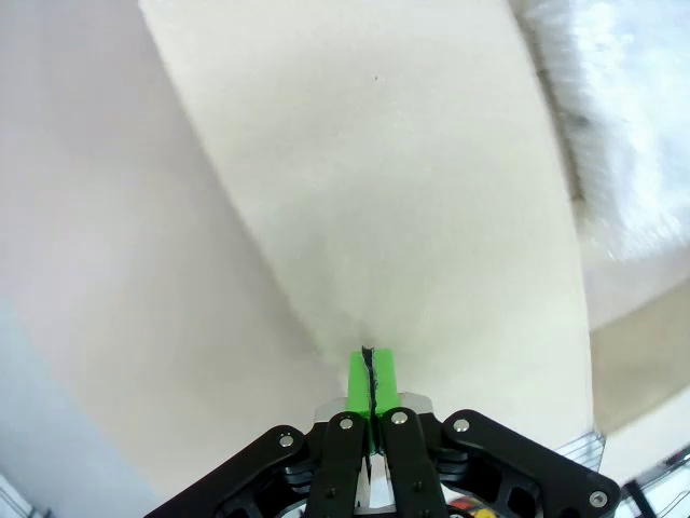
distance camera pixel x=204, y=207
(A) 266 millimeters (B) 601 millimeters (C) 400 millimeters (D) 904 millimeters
A
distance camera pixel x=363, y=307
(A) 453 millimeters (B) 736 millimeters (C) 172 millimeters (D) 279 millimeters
C
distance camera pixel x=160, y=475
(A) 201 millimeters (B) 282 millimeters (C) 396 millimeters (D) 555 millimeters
C
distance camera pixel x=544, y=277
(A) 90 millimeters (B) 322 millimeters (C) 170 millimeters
C
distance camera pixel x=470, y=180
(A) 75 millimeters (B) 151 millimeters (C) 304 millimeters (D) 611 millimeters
B
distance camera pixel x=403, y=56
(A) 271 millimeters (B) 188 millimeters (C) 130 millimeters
C
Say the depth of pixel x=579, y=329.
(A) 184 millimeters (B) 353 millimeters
A
